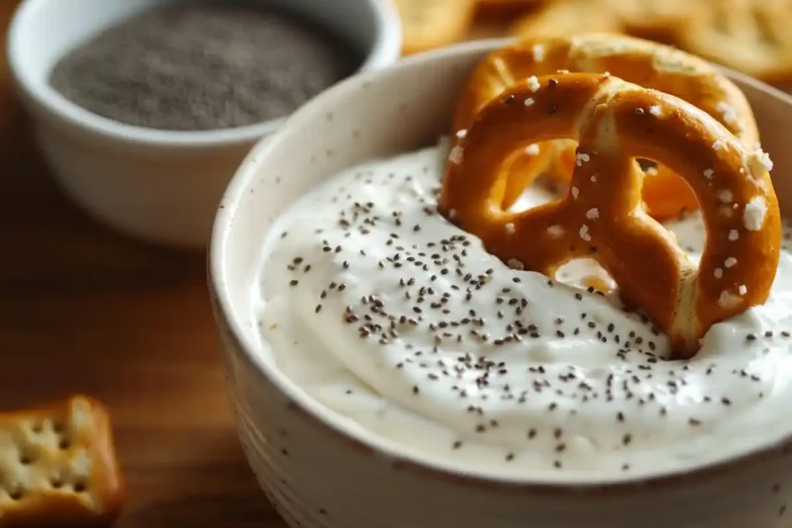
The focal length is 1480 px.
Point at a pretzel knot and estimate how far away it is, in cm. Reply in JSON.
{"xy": [617, 197], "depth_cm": 26.9}
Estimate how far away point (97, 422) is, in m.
0.30
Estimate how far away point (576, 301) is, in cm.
27.0
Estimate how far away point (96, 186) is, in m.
0.35
